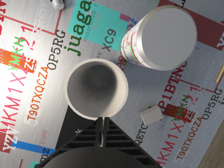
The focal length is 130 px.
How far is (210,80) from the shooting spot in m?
0.281

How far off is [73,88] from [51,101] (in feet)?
0.387

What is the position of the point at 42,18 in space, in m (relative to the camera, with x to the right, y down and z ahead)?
(-0.121, -0.115, 0.232)

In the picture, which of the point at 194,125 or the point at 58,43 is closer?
the point at 58,43

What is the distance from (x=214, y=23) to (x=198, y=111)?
18.2cm

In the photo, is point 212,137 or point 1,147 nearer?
point 1,147

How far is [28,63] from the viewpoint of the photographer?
0.245 meters

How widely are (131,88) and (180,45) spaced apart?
0.477 feet

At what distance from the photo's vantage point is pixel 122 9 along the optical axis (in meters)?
0.239

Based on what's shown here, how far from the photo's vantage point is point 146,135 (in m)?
0.296

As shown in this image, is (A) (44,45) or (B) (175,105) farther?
(B) (175,105)

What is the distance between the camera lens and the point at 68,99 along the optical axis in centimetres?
15.2

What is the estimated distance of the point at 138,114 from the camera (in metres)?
0.284

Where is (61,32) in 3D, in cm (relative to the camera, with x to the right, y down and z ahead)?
(-9.1, -9.2, 23.9)

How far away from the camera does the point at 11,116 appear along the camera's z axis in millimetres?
264

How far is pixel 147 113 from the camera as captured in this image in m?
0.270

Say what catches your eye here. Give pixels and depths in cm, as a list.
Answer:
- cup (96,89): 25.3 cm
- block (151,115): 27.0 cm
- can (161,39): 13.5 cm

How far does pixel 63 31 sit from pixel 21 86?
0.131 m
